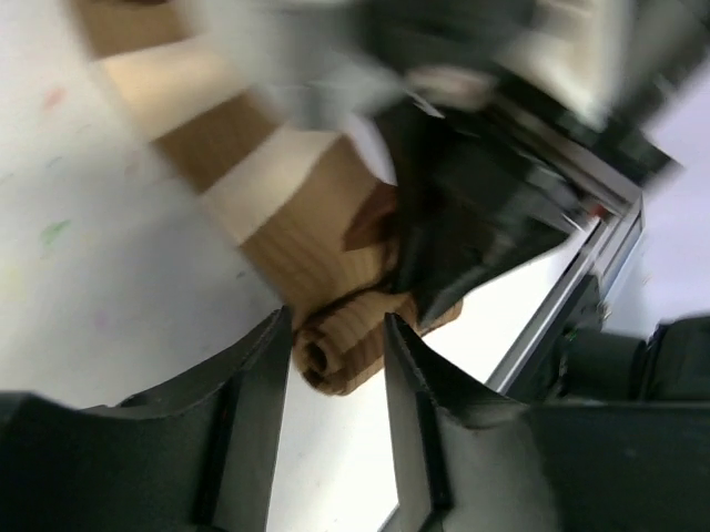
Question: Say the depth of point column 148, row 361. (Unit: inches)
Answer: 5.9 in from the camera.

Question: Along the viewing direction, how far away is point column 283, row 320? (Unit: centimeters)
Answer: The depth is 13.3 cm.

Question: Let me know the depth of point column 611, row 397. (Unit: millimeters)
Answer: It's roughly 337 mm from the lens.

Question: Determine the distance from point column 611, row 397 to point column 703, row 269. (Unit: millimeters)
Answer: 340 mm

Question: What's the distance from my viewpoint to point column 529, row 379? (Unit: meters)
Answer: 0.340 m from the camera.

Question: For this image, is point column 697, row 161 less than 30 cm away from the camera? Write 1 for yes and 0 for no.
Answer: 0

